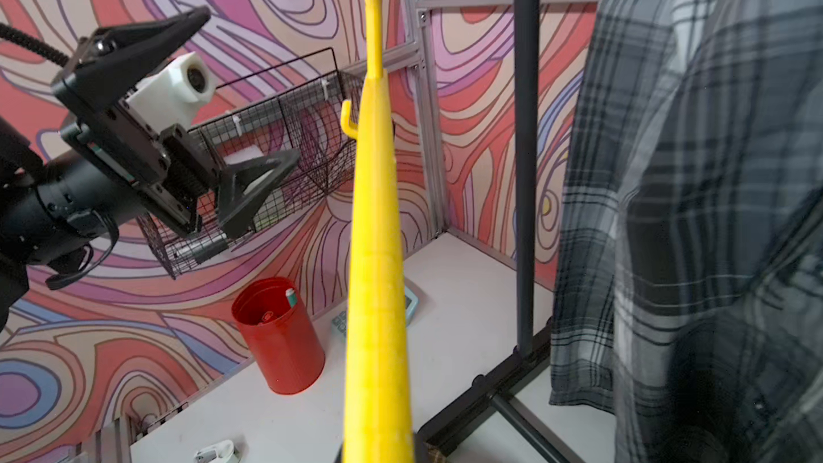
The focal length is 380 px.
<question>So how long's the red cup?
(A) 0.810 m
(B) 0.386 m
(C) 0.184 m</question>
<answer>C</answer>
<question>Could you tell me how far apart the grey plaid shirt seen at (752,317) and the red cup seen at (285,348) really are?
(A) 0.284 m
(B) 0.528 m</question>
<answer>B</answer>
